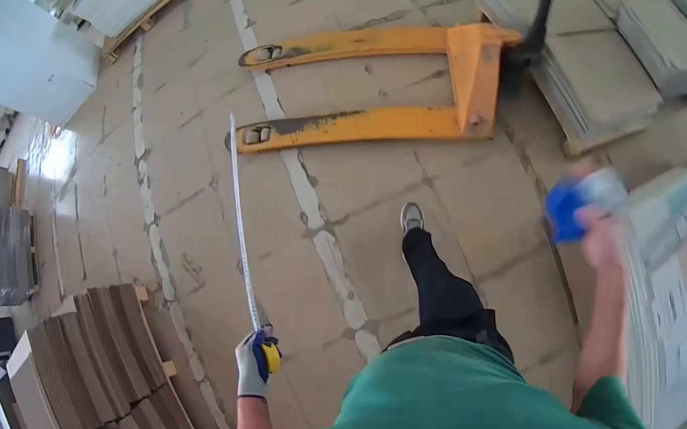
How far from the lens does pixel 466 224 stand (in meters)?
1.27

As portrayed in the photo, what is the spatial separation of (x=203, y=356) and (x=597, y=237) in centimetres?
168.7

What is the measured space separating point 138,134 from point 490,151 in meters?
2.01

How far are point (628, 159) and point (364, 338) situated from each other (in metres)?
1.44

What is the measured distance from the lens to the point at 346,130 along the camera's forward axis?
1345 mm

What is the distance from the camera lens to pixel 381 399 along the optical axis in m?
0.28

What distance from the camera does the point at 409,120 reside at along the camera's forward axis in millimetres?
1288

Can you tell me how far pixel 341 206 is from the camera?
1367mm

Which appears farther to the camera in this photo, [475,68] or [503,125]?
[503,125]

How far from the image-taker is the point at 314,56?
1.45 meters

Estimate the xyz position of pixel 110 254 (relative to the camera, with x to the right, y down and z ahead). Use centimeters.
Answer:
(-151.0, 20.7, 158.6)

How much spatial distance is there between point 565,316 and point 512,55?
112.8 cm

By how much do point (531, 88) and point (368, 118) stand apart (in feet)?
2.52

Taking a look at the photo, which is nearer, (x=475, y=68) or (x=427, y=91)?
(x=475, y=68)

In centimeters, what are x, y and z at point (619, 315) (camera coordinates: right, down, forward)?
(37.9, 12.5, 28.5)

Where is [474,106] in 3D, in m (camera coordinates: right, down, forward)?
(0.526, -0.457, 1.152)

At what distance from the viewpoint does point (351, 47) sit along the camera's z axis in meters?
1.42

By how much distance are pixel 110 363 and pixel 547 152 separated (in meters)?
2.18

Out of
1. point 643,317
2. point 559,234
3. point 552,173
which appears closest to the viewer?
point 559,234

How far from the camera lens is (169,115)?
5.271ft

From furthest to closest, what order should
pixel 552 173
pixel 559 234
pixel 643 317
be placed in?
pixel 552 173 → pixel 643 317 → pixel 559 234

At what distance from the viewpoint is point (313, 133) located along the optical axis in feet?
4.54
